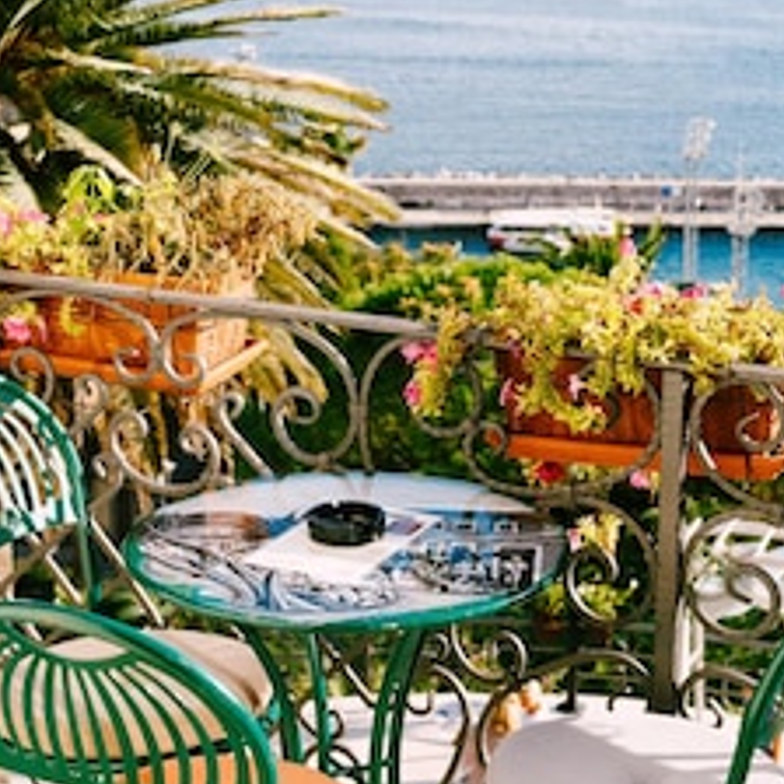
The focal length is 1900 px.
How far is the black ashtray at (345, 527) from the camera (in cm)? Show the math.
Edge pixels: (306, 524), (386, 524)
True span ≈ 13.2 cm
Span in pixels = 386 - 306 = 80 px
Distance from the camera = focal length * true span / span in pixels = 1900 * 13.2 / 80 = 313.5 cm
